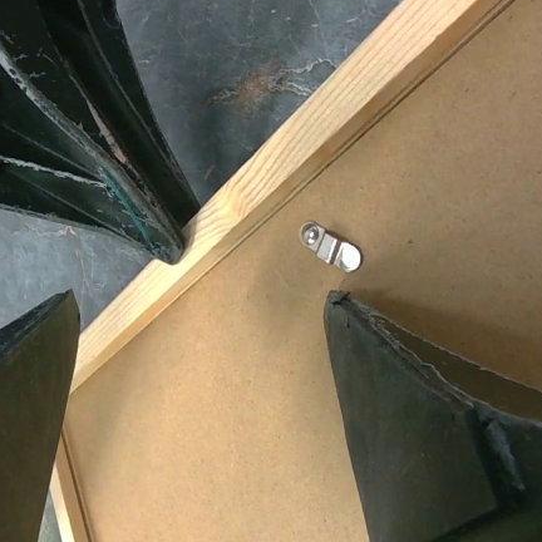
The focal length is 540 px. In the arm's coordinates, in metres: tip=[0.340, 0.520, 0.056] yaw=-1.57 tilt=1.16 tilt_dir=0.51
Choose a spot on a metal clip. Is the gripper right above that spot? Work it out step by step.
Metal clip: at (333, 250)
Spot straight below the gripper: (282, 298)
Error right in the picture: about 0.020 m
Error up in the picture: about 0.015 m
Picture right, in the arm's axes = (cos(yaw), sin(yaw)) = (cos(-1.57), sin(-1.57)) = (0.001, -1.000)
Picture up, in the arm's axes = (-sin(yaw), cos(yaw)) = (1.000, 0.001)
Move = error right * picture right + error up * picture up = 0.020 * (0.001, -1.000) + 0.015 * (1.000, 0.001) = (0.015, -0.020) m
Goal = tip + move = (0.340, 0.520) + (0.015, -0.020) = (0.355, 0.500) m
Distance to move = sqrt(0.015^2 + (-0.020)^2) = 0.025 m
Lined up (within 0.02 m)? 0.025 >= 0.02, so no
